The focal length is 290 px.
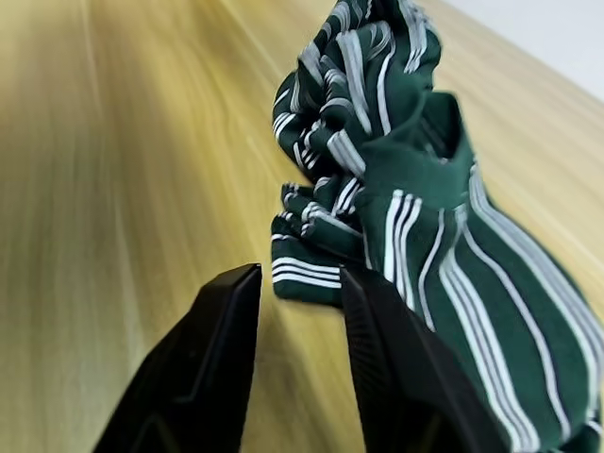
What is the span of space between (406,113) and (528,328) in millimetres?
109

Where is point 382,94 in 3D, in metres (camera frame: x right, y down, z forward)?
(0.038, -0.071, 0.136)

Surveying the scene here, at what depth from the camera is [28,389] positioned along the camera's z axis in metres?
0.09

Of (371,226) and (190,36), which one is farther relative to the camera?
(190,36)

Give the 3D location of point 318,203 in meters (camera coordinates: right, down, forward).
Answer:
(0.008, -0.020, 0.143)

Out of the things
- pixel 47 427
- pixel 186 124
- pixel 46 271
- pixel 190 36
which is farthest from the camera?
pixel 190 36

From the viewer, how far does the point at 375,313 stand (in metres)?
0.07

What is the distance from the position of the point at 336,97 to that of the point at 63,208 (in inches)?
5.41

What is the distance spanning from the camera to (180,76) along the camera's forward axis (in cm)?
21.8

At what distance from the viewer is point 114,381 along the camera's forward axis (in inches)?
3.77

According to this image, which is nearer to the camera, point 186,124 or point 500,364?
point 500,364

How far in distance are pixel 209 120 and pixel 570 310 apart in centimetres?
22.5

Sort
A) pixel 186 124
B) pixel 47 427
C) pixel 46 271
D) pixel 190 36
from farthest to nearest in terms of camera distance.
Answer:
pixel 190 36 > pixel 186 124 > pixel 46 271 > pixel 47 427

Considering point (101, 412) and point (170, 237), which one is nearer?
point (101, 412)

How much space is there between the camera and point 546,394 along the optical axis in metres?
0.11

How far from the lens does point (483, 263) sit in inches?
5.52

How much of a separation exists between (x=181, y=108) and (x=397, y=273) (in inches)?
7.10

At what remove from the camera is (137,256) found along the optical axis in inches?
4.95

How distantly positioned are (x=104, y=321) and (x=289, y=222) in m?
0.09

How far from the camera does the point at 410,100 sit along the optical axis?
0.14m

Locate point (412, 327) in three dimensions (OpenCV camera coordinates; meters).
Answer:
(0.025, 0.019, 0.065)

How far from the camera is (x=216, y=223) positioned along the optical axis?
146 millimetres

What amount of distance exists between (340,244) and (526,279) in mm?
90
